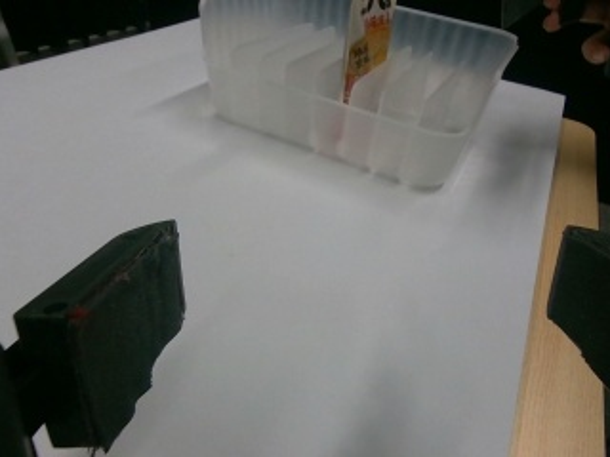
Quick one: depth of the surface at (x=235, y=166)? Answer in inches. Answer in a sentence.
The distance from the camera to the surface at (x=235, y=166) is 12.3 in.

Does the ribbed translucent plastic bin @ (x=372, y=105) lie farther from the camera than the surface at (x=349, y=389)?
Yes

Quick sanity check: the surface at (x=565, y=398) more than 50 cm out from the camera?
No

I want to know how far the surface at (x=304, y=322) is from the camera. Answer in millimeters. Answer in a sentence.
The distance from the camera to the surface at (x=304, y=322) is 208 mm.

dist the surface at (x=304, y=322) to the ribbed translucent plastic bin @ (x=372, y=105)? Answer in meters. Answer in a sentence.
The 3D distance between the surface at (x=304, y=322) and the ribbed translucent plastic bin @ (x=372, y=105) comes to 0.175 m.

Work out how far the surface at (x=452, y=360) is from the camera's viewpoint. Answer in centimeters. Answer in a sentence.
From the viewpoint of this photo, the surface at (x=452, y=360) is 19.6 cm away.

